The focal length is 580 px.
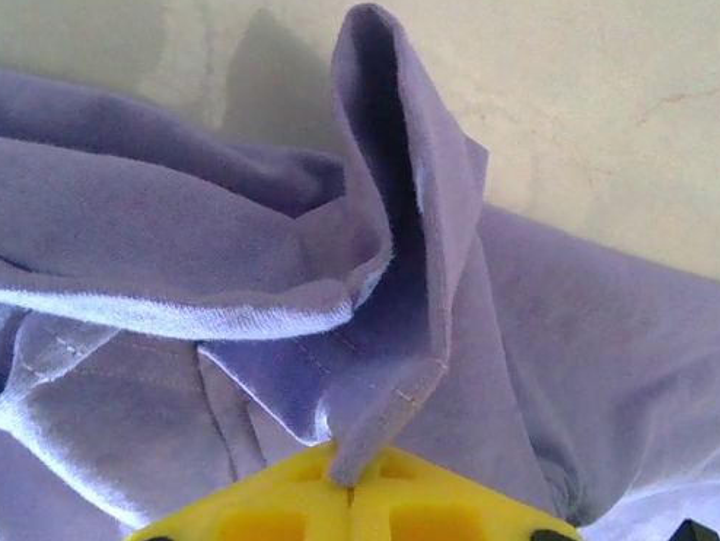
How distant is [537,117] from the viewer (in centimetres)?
16.4

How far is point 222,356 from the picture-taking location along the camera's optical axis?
0.421ft

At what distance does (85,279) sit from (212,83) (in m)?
0.053

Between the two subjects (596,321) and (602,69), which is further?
(596,321)

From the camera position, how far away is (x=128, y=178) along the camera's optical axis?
0.341 feet

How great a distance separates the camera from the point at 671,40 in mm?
174

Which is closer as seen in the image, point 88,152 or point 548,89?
point 88,152

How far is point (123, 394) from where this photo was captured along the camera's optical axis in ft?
0.412

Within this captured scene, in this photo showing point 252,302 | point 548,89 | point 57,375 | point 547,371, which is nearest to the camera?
point 252,302

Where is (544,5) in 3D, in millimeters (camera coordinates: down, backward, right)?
(-71, -152, 49)

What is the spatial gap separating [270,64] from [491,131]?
6.6cm

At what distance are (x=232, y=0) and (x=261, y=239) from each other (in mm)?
53

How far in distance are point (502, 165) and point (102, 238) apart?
0.111 m

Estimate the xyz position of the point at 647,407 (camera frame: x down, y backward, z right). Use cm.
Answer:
(5.3, -22.4, 11.1)

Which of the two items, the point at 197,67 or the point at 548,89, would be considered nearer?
the point at 197,67

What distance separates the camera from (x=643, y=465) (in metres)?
0.234

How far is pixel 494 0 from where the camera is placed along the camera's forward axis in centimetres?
14.6

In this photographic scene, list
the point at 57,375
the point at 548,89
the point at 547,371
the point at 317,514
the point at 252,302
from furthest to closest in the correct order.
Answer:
the point at 547,371 → the point at 548,89 → the point at 57,375 → the point at 252,302 → the point at 317,514

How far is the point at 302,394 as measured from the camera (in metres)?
0.120

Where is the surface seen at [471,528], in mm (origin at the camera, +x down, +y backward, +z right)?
(31, -70, 13)

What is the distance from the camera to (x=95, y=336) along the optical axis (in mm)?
118

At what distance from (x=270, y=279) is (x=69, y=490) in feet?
0.248

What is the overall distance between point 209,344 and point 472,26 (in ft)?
0.336
